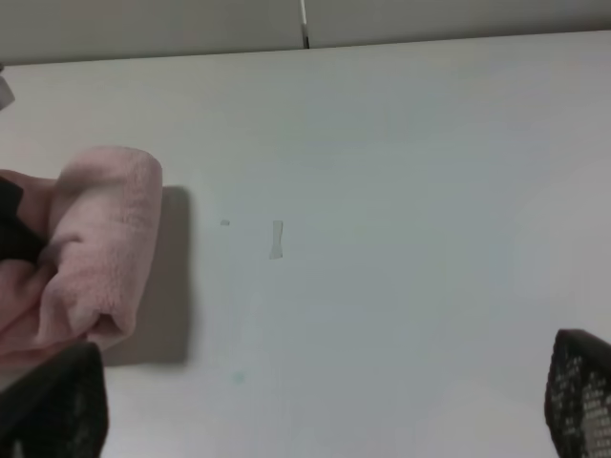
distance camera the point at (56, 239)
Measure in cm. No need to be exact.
about 43 cm
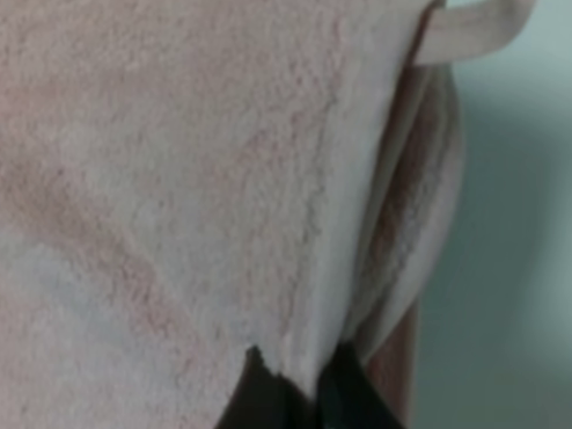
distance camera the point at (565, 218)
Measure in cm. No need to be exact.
about 22 cm
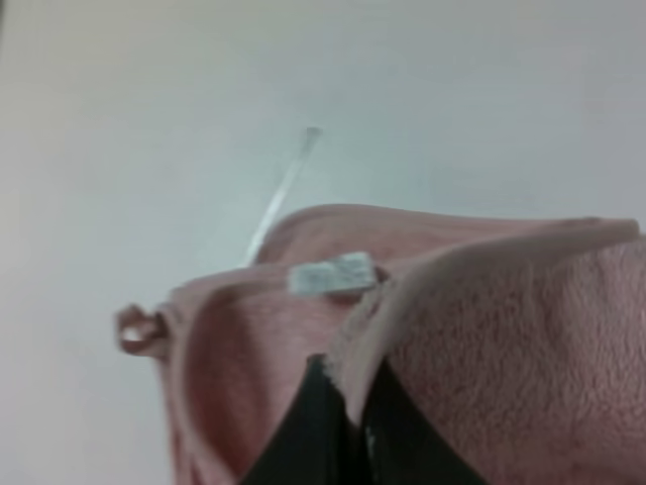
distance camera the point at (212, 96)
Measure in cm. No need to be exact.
about 30 cm
